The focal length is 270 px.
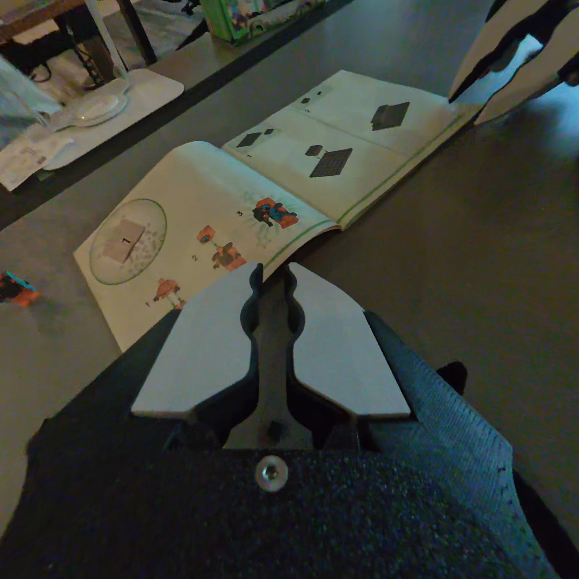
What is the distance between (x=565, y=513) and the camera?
132 millimetres

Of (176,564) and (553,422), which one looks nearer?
(176,564)

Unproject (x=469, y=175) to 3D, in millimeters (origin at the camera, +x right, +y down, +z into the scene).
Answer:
(150, -96, 238)

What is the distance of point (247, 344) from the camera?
81mm

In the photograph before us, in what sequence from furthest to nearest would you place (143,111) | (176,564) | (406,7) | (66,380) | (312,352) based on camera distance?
(406,7) → (143,111) → (66,380) → (312,352) → (176,564)

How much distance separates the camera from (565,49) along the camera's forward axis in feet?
0.69

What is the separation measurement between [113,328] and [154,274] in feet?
0.17

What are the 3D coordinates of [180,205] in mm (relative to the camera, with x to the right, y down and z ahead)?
(-96, -74, 232)

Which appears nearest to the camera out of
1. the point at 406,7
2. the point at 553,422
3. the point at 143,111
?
the point at 553,422

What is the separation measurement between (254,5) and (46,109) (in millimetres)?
389

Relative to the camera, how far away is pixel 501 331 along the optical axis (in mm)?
174

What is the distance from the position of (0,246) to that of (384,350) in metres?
0.39

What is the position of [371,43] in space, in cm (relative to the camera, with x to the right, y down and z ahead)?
(11.1, -34.0, 37.8)

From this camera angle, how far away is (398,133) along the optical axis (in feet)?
0.90

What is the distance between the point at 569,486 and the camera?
136 millimetres

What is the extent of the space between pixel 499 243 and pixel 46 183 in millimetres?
480

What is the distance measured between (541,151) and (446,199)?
94 mm

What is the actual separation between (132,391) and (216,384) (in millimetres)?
20

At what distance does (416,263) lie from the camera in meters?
0.20

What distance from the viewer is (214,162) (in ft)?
0.82

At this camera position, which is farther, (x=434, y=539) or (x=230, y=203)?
(x=230, y=203)

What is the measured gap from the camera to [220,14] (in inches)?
16.20

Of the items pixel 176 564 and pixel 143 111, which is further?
pixel 143 111
